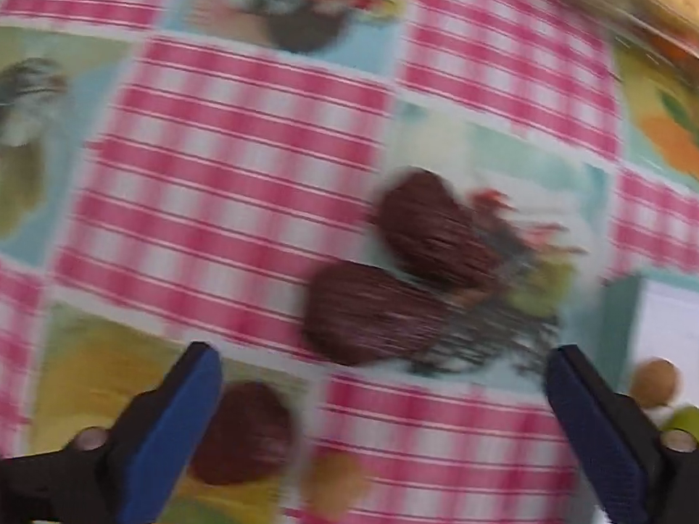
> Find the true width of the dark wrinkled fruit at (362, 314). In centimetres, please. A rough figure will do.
3
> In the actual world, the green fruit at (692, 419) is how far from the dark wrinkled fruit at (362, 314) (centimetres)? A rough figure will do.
15
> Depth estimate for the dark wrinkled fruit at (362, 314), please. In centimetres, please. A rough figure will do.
14
